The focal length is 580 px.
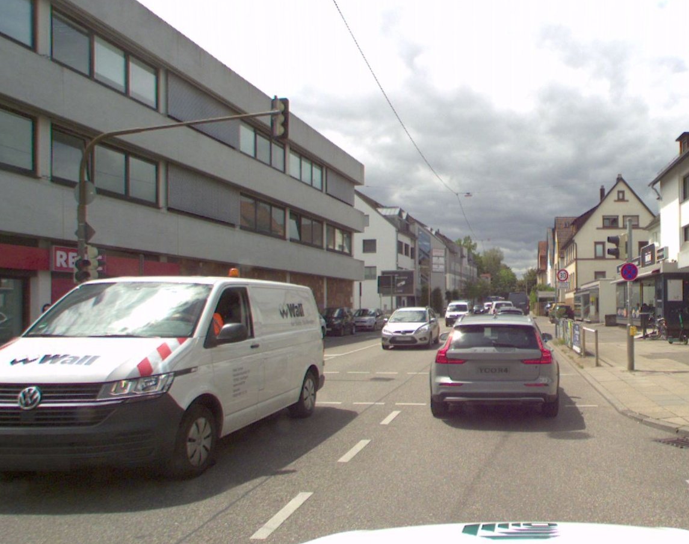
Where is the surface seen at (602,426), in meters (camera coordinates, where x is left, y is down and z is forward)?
(-3.35, 2.01, 7.01)

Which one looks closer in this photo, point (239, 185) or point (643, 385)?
point (643, 385)

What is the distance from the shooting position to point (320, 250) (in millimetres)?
37818

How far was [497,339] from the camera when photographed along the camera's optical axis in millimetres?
9041

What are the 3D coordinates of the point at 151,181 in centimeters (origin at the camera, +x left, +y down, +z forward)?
(690, -336, 2545)

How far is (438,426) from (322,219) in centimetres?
3249

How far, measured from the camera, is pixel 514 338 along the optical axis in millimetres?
8943

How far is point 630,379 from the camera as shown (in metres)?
10.5

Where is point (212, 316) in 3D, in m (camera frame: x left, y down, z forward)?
(1.24, 0.46, 6.47)

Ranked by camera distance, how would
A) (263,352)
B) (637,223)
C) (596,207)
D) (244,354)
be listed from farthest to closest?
(596,207)
(637,223)
(263,352)
(244,354)

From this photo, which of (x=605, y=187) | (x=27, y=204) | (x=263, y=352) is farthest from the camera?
(x=605, y=187)

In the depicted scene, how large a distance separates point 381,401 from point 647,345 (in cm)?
1320

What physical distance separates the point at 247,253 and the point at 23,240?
11.0m

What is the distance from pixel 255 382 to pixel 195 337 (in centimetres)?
89

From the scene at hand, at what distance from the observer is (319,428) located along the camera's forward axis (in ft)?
25.5

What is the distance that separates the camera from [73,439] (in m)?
5.83

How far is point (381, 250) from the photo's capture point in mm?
71932

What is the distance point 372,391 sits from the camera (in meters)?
10.8

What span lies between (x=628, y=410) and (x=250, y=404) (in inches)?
204

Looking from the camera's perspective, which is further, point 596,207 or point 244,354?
point 596,207

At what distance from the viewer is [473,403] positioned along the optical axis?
762 centimetres

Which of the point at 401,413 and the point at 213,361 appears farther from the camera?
the point at 401,413

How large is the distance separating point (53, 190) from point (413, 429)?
52.8 ft
